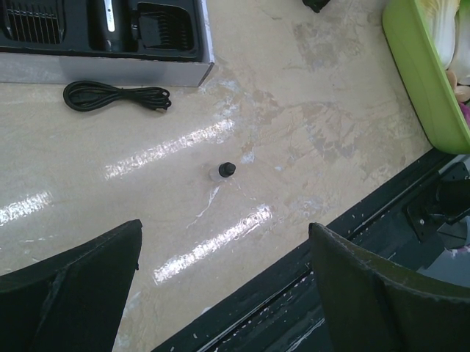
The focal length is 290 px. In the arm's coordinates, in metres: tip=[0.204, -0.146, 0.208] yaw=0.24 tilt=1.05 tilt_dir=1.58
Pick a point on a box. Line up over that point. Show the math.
Box: at (22, 67)
Where the gripper would land: (166, 225)
Error right in the image ~ -0.145 m
Error up in the image ~ 0.146 m
Image right, in the arm's axes = (cos(yaw), sin(yaw)) = (cos(0.24), sin(0.24)) = (0.971, 0.238)
Image up, in the arm's axes = (-sin(yaw), cos(yaw)) = (-0.238, 0.971)
Move = error right * image right + error up * image up = -0.145 * (0.971, 0.238) + 0.146 * (-0.238, 0.971) = (-0.176, 0.107) m
Goal = tip + move = (0.204, -0.146) + (-0.176, 0.107) = (0.028, -0.039) m
Distance to move = sqrt((-0.176)**2 + 0.107**2) = 0.206 m
Already lined up (within 0.02 m)? 0.206 >= 0.02, so no
